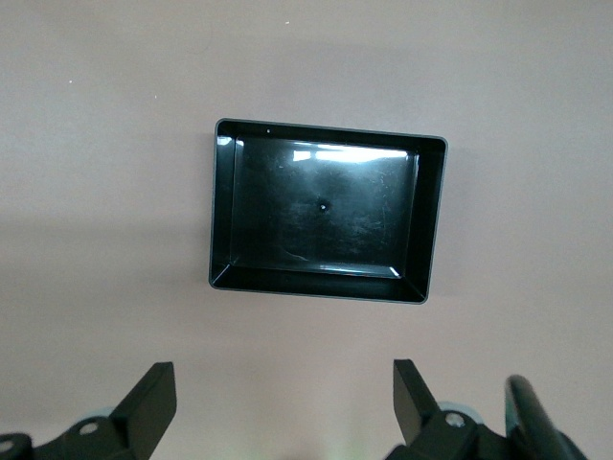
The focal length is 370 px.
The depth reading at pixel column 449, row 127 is 611 mm.
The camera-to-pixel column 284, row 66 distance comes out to 597 mm.
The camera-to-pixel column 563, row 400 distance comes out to 681 mm.
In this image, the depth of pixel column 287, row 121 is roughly 611 mm.
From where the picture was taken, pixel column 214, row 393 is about 677 mm away.
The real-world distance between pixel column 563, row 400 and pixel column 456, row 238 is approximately 374 mm.
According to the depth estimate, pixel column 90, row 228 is 636 mm from the camera.
